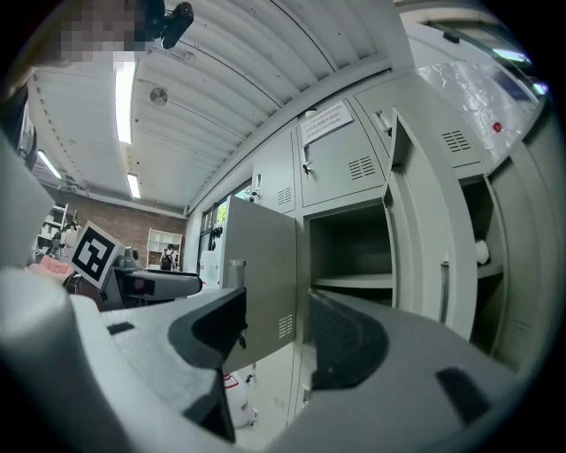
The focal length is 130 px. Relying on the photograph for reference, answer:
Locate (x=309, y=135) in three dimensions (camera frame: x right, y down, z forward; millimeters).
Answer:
(136, -378, 485)

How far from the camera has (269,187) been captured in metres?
0.606

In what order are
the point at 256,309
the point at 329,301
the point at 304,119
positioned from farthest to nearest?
1. the point at 304,119
2. the point at 256,309
3. the point at 329,301

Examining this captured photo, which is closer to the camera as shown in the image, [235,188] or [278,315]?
[278,315]

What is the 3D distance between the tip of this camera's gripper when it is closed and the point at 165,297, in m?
0.139

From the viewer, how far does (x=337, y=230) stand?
716mm

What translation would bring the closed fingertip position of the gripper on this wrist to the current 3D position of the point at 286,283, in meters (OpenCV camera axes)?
(0.039, 0.115, 0.275)

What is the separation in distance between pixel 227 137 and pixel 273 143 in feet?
4.899

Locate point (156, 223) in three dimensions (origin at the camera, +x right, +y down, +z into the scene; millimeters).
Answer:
(-3792, -116, 3404)

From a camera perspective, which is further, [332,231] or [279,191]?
[332,231]

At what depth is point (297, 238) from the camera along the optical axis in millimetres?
445

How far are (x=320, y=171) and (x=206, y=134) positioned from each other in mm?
1975

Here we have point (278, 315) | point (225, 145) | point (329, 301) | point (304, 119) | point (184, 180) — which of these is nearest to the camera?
point (329, 301)

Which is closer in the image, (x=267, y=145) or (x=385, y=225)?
(x=385, y=225)

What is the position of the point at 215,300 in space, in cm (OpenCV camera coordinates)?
(-3.6, 4.3, 6.9)

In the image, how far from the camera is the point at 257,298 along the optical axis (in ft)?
0.980

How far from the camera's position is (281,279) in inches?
14.46

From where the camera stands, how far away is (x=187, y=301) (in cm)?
6.2

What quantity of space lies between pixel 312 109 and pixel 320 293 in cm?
79.7

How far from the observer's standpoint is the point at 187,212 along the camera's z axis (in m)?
4.003

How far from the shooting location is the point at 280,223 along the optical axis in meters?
0.401

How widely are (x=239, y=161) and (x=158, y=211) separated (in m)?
3.449

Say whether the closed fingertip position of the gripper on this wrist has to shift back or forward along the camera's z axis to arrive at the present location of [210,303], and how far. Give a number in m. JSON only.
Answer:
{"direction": "back", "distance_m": 0.042}

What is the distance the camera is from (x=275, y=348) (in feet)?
1.007

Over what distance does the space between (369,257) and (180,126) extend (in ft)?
8.052

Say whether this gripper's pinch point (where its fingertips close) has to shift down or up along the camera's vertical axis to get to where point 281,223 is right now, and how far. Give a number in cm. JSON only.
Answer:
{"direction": "up", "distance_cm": 6.4}

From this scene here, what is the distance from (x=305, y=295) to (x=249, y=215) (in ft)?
0.965
